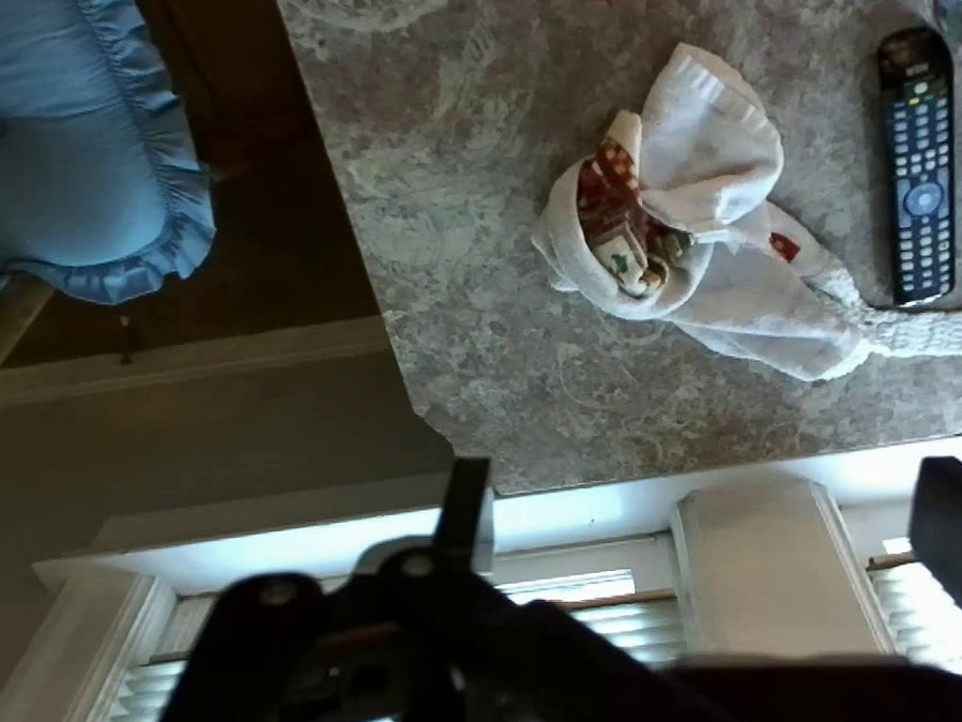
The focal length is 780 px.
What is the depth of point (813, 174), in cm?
59.8
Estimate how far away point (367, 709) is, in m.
0.12
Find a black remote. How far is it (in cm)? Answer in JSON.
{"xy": [914, 56], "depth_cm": 53.1}
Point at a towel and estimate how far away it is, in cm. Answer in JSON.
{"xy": [667, 240], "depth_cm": 57.5}
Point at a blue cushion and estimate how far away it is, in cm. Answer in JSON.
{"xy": [39, 179], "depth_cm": 68.4}
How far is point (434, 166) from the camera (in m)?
0.58
